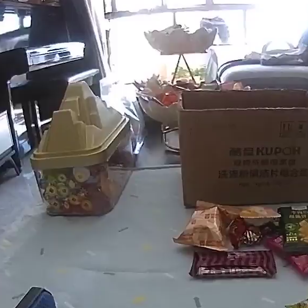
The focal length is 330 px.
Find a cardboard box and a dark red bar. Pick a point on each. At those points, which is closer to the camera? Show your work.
Cardboard box: pixel (260, 148), depth ≈ 44.8 cm
Dark red bar: pixel (233, 264), depth ≈ 35.9 cm
Comparison: 35.9 < 44.8
Closer: dark red bar
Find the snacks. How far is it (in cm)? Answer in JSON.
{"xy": [273, 242], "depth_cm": 38.8}
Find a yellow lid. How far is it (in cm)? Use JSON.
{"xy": [83, 159], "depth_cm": 44.4}
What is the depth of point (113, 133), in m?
0.519
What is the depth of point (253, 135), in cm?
43.9
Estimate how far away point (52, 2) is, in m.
2.320
